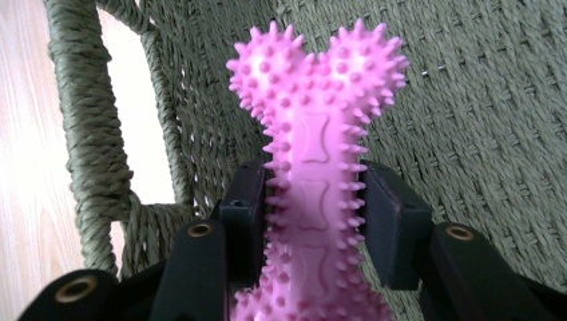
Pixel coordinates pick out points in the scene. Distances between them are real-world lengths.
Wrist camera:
> Please determine how far apart the spot at (435, 183) and the spot at (415, 107) are. Tell me briefly.
They're about 4.5 cm apart.
> Estimate how far from the lens the spot at (317, 167) is. Tell me briefly.
Estimated at 7.2 cm.
> Give the depth of the spot at (218, 238) relative to the camera. Tell me briefly.
6.2 cm or so.
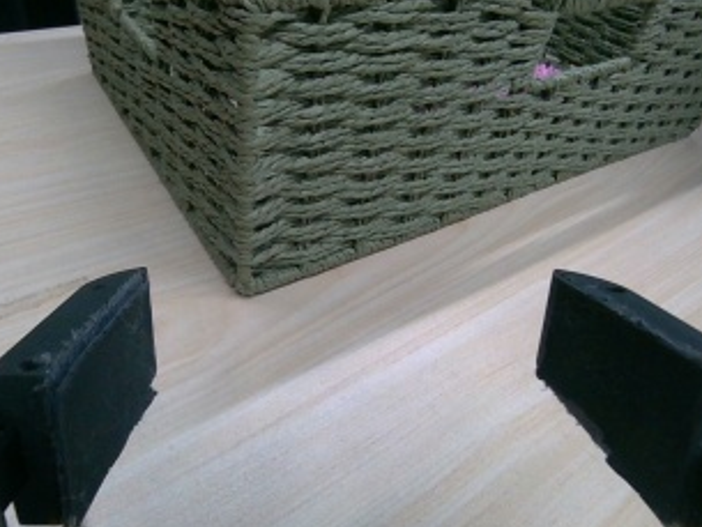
> Please determine how far apart the spot at (636, 380) and the spot at (58, 132) are. Tell me briefly.
They're about 32.4 cm apart.
> Estimate how far from the lens the spot at (58, 132) is. Tell me briefly.
Estimated at 29.2 cm.
> Give the depth of the spot at (93, 226) relative to the camera. Tell me briefly.
23.8 cm or so.
